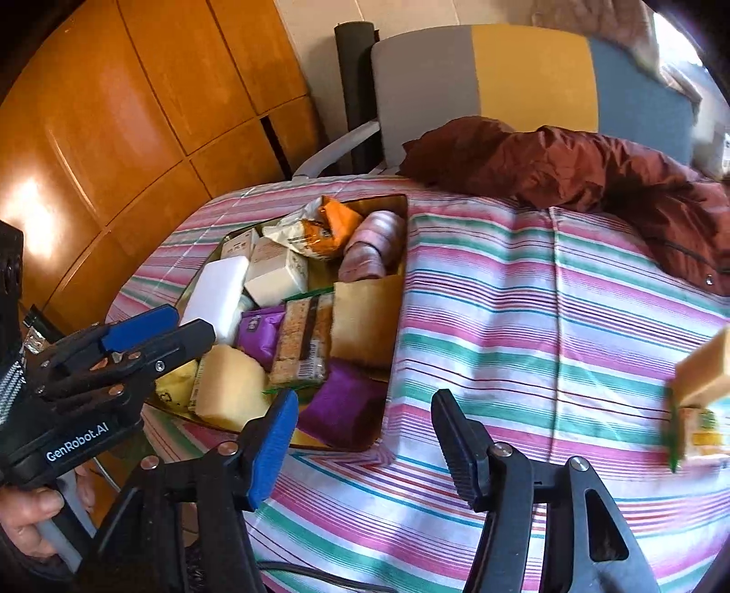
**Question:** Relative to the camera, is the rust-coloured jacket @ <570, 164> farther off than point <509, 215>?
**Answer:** Nope.

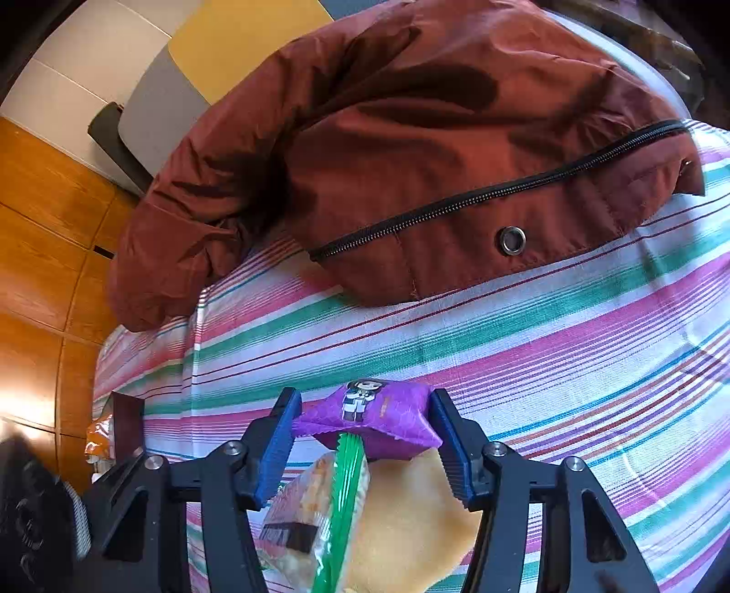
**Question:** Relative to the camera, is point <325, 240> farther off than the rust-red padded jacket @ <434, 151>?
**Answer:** Yep.

